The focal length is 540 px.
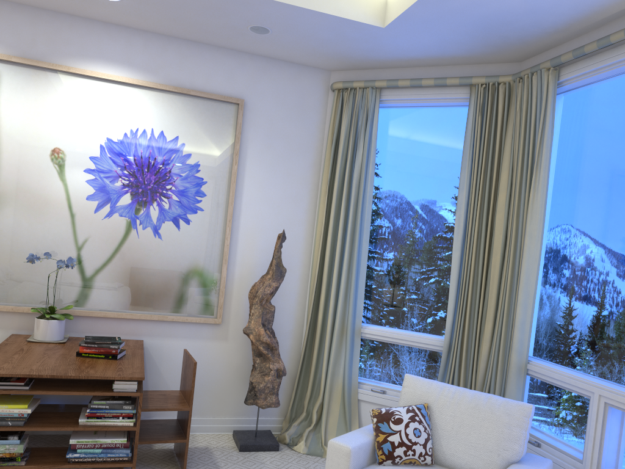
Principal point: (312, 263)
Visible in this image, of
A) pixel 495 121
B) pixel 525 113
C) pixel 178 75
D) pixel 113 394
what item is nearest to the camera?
pixel 113 394

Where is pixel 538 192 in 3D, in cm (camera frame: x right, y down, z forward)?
(119, -38, 285)

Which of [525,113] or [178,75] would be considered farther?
[178,75]

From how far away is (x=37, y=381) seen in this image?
255 cm

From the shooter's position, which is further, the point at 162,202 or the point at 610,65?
the point at 162,202

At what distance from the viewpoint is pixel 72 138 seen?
10.5 feet

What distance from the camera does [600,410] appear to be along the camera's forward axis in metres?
2.42

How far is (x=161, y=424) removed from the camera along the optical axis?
3.11 meters

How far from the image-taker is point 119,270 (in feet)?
10.9

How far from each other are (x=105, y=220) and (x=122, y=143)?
0.48 m

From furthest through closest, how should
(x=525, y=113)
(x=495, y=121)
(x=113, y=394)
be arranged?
(x=495, y=121) > (x=525, y=113) > (x=113, y=394)

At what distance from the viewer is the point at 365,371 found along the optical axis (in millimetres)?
3552

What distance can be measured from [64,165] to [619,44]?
9.86 feet

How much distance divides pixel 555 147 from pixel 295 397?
2.24 meters

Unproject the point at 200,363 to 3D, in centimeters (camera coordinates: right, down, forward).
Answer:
(-73, 65, 353)

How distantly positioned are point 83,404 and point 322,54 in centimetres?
262

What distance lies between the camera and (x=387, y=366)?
11.4 feet

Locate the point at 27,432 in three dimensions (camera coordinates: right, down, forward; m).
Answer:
(-1.71, 1.01, 3.23)

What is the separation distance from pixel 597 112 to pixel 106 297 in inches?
115

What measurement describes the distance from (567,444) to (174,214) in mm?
2538

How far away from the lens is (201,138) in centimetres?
344

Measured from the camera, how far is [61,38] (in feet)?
10.4
